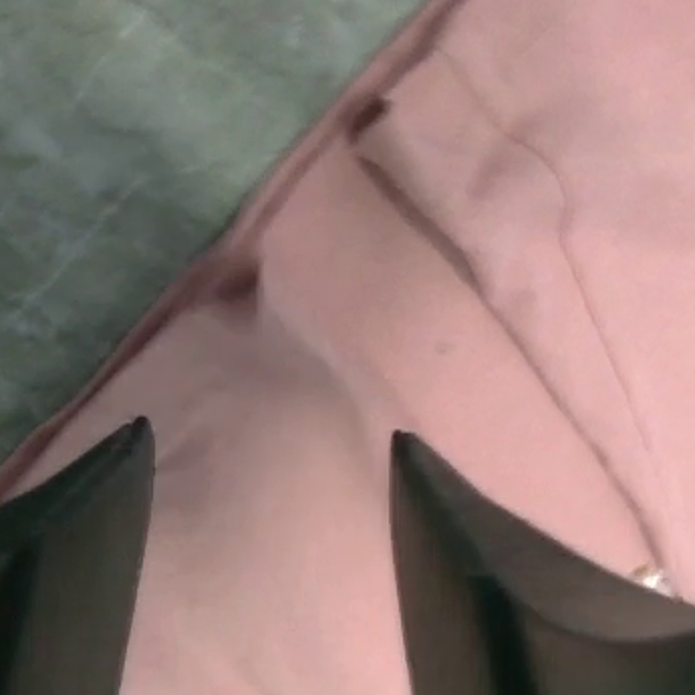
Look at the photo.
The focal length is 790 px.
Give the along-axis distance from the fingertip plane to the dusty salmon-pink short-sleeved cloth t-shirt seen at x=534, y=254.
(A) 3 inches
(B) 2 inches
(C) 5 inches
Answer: (A) 3 inches
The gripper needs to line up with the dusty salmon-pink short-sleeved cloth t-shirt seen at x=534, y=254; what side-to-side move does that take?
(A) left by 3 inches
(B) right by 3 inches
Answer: (B) right by 3 inches
